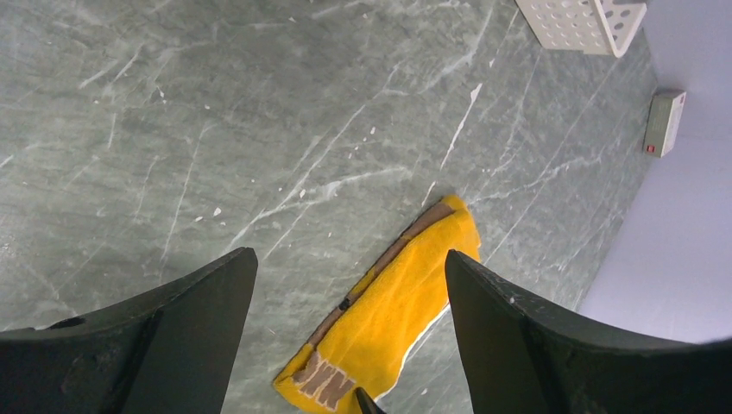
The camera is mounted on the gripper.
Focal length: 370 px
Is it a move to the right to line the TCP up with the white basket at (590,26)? Yes
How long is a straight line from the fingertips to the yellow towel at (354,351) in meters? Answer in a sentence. The distance from the fingertips to the yellow towel is 0.242 m.
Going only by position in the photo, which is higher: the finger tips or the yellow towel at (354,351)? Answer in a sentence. In the photo, the finger tips appear higher than the yellow towel at (354,351).
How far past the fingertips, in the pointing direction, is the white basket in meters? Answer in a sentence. The forward offset of the white basket from the gripper's fingertips along the approach axis is 0.282 m.
